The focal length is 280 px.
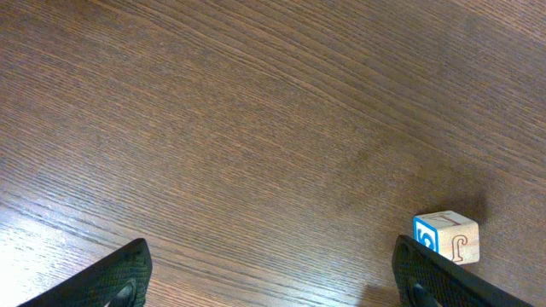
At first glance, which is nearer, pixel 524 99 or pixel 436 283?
pixel 436 283

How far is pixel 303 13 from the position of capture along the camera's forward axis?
200mm

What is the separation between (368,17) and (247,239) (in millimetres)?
190

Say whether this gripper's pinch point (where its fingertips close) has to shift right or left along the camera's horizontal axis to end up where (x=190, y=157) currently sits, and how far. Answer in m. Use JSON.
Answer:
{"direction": "left", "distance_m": 0.060}

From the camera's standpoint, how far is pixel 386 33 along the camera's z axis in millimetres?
206

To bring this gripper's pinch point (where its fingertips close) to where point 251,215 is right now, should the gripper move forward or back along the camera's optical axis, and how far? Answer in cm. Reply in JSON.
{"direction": "forward", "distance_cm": 11.8}

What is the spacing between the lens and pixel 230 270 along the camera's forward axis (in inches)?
8.52

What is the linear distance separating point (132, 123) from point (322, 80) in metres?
0.142

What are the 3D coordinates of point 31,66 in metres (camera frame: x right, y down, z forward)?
(-0.169, -0.061, 0.191)

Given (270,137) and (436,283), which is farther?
(270,137)

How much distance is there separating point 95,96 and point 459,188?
0.944 ft

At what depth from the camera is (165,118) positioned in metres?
0.201

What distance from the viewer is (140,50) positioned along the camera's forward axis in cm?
19.5

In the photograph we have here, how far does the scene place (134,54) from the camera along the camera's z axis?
0.195 m

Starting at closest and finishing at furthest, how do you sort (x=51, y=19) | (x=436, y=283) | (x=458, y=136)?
(x=436, y=283) → (x=51, y=19) → (x=458, y=136)

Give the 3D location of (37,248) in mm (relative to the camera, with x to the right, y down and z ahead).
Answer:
(-175, 70, 204)

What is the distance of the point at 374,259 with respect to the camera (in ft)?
0.735

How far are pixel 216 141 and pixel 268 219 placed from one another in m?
0.071

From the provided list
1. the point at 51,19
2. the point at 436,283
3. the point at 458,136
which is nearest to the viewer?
the point at 436,283

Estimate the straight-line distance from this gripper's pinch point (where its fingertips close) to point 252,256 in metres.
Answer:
0.131

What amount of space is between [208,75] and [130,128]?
69 millimetres

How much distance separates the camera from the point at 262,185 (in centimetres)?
21.1

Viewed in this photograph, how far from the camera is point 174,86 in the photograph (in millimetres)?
199

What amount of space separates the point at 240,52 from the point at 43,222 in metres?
0.191

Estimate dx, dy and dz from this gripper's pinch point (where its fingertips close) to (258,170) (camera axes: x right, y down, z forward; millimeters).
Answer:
(-11, -22, 114)

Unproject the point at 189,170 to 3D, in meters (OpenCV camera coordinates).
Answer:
(-0.062, 0.012, 0.206)
